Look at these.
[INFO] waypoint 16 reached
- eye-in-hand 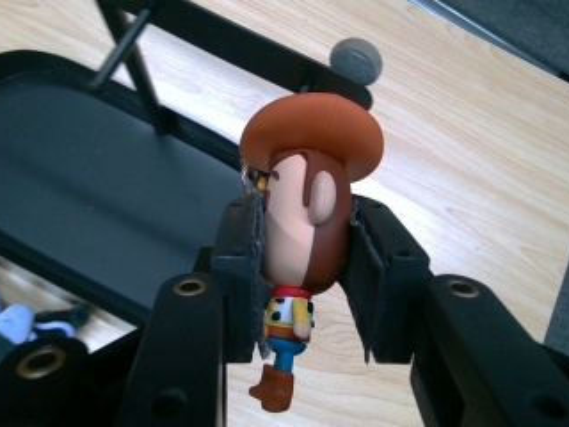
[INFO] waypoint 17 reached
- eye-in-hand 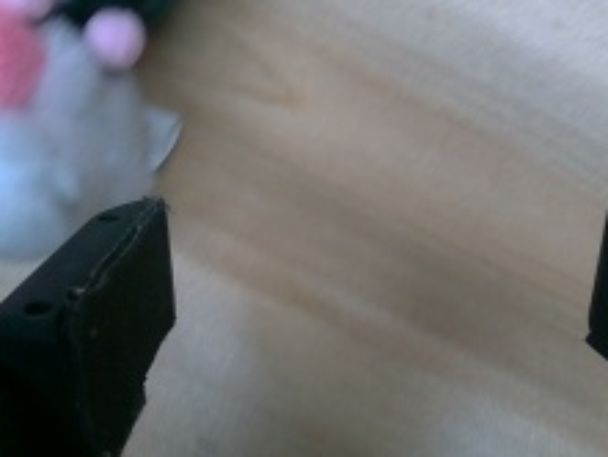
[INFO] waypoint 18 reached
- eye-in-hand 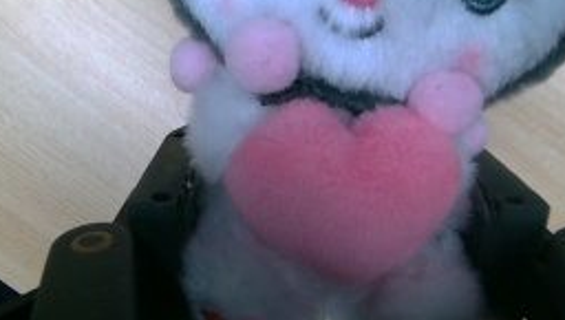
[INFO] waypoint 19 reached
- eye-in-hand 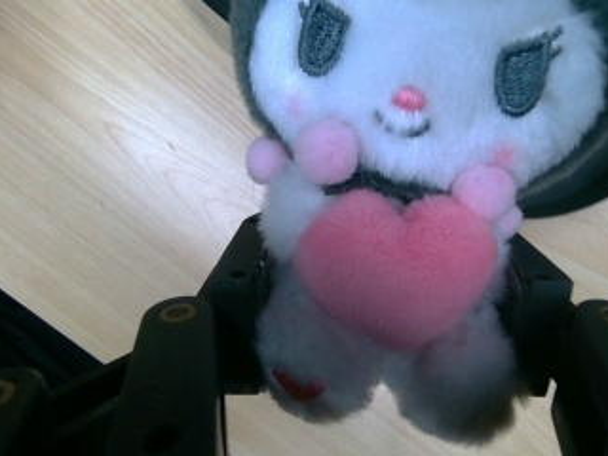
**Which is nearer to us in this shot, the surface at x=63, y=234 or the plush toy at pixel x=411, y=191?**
The plush toy at pixel x=411, y=191.

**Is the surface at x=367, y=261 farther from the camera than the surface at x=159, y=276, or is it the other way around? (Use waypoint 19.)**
The surface at x=159, y=276.

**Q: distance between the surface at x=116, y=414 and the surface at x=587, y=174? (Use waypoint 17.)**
0.109 metres.

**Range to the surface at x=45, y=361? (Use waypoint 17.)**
0.067 metres.

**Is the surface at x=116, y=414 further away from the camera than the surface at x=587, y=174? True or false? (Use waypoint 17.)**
False.

